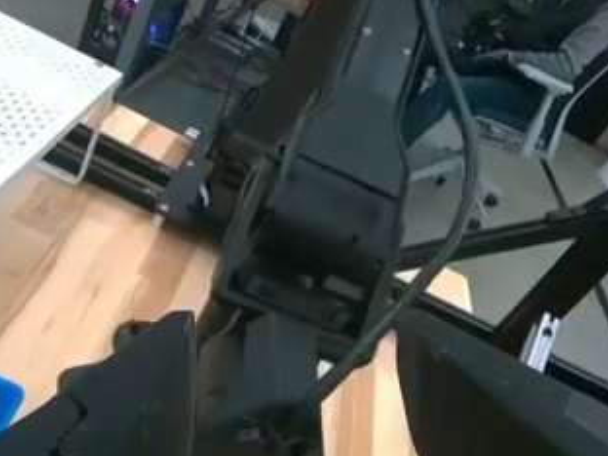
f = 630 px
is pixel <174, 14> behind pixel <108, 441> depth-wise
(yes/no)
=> yes
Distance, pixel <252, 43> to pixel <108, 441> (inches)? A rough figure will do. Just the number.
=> 126
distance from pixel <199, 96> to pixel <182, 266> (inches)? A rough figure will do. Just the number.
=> 83
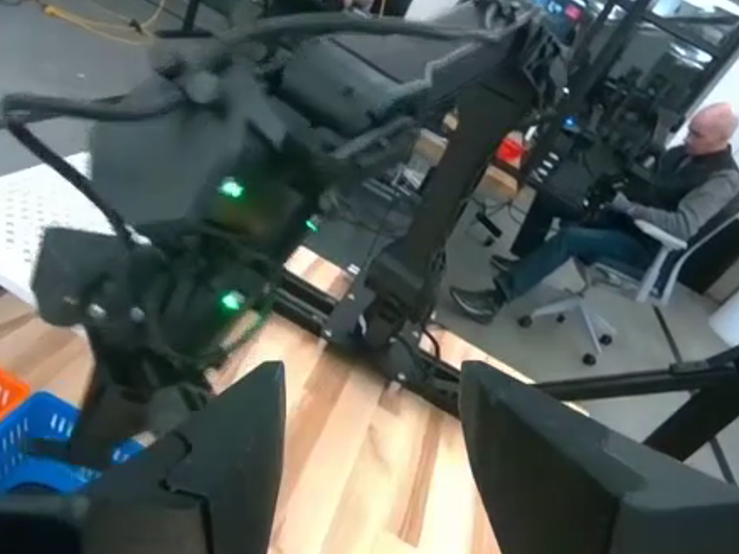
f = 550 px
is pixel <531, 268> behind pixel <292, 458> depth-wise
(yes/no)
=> yes
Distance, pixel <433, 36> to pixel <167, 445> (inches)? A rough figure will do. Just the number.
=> 13
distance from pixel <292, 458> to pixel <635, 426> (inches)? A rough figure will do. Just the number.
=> 96
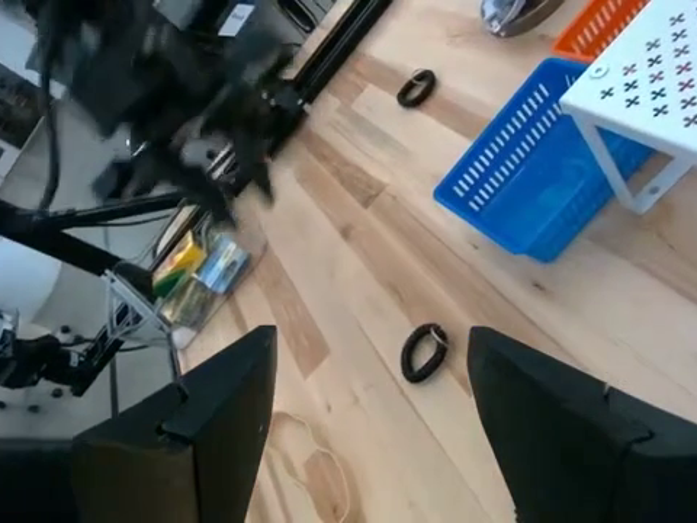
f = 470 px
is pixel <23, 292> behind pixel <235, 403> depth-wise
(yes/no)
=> yes
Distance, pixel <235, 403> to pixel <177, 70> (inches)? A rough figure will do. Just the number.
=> 12
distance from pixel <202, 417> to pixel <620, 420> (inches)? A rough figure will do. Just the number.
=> 2
